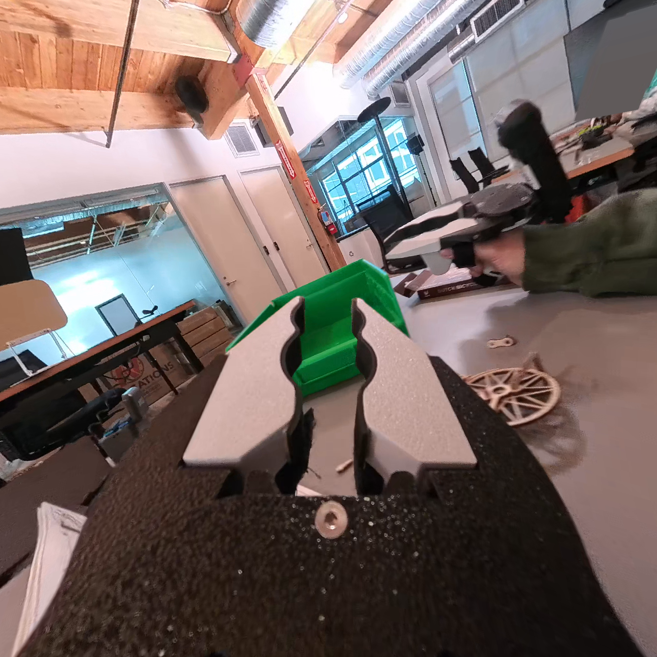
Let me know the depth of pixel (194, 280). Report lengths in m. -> 3.870
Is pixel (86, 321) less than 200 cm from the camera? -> Nope
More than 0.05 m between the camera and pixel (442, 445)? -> Yep
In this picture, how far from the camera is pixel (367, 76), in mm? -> 4627
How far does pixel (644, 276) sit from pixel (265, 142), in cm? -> 577.7
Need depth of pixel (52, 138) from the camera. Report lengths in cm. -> 294.2
